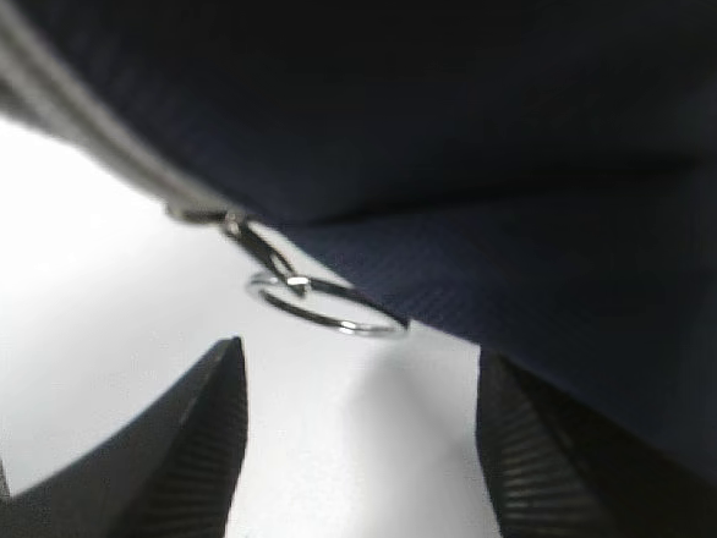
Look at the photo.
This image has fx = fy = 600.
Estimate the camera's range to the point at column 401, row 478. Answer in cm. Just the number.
16
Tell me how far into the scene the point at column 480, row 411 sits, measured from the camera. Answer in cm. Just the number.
12
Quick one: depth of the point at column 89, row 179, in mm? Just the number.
245
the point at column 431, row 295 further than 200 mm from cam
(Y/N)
N
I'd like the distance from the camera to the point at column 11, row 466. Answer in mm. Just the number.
209
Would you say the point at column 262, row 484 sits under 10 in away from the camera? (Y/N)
Y
